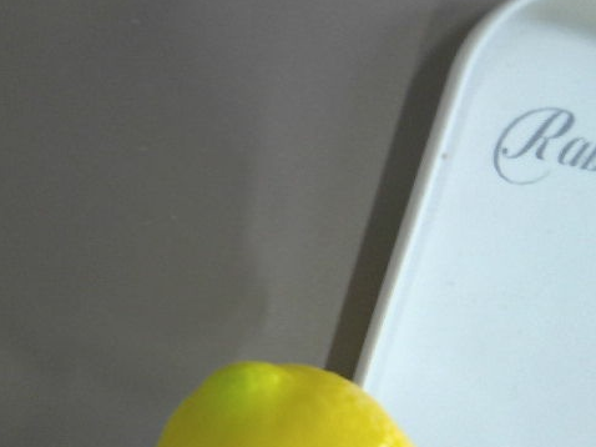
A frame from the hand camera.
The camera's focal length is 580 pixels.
**Question:** Say how much deeper pixel (x=545, y=395) sits than pixel (x=24, y=286).
**Answer:** About 71 millimeters

**Question:** Say how much deeper pixel (x=256, y=239) sits than pixel (x=104, y=70).
**Answer:** About 26 millimeters

**Question:** pixel (x=10, y=259) further than 90 millimeters from cam
**Answer:** Yes

**Question:** Determine the distance from pixel (x=410, y=164) to pixel (x=256, y=239).
**Answer:** About 57 millimeters

**Question:** What distance separates pixel (x=410, y=164) from the camera?
**Answer:** About 196 millimeters

